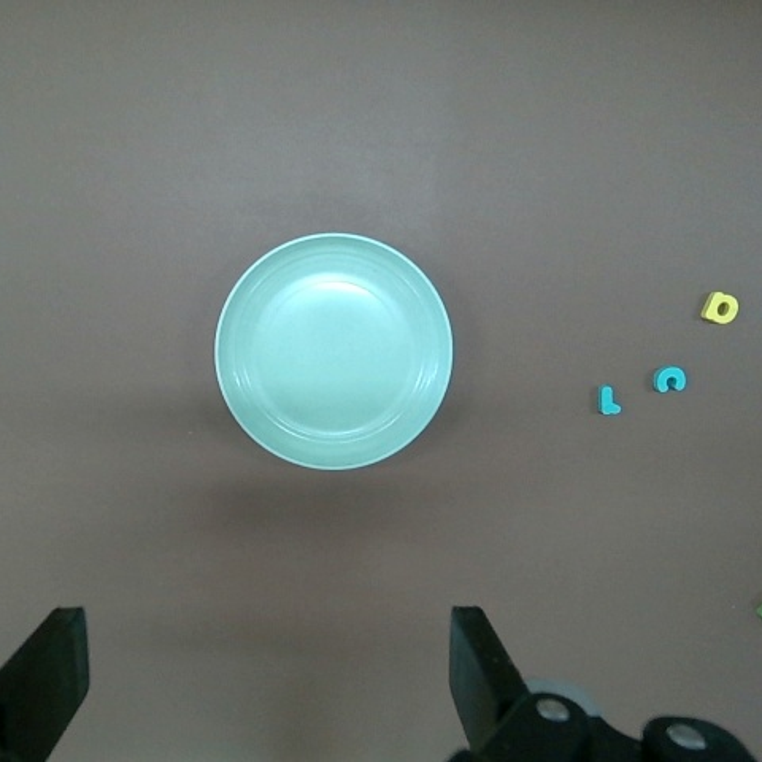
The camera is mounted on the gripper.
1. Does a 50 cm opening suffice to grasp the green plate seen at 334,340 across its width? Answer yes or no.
yes
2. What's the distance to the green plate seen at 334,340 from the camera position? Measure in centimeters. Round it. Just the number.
53
